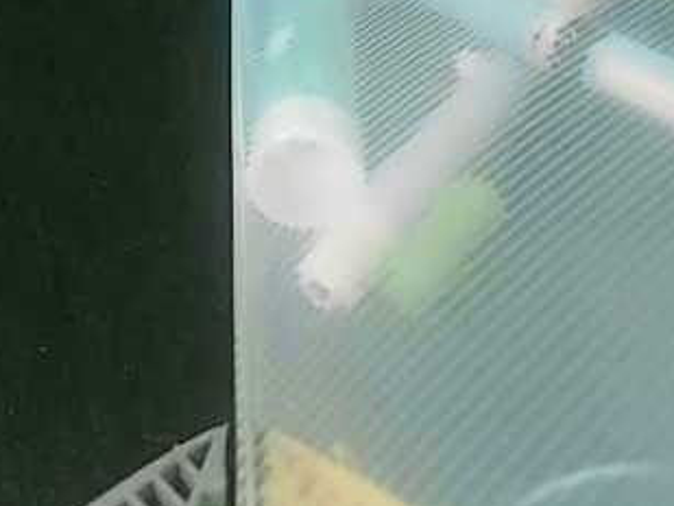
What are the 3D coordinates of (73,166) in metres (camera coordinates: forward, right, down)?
(0.277, -0.073, -0.024)

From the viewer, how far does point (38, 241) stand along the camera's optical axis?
0.28 metres

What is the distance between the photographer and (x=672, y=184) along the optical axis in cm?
20.3

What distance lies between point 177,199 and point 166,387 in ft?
0.17

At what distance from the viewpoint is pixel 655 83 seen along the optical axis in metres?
0.21

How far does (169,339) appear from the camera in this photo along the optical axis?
280mm

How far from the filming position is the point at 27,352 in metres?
0.28

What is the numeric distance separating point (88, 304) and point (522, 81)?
136 millimetres

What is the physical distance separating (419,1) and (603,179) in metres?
0.06

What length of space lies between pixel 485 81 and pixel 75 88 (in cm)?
12.0

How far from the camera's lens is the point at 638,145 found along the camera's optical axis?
208 millimetres

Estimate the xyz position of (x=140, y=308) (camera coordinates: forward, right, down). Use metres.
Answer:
(0.279, -0.055, 0.016)

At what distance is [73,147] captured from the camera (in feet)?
0.91

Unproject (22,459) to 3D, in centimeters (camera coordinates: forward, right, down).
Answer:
(28.3, -9.0, 5.9)

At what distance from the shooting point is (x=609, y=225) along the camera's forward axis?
19.8cm

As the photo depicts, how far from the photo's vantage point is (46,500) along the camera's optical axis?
283 millimetres
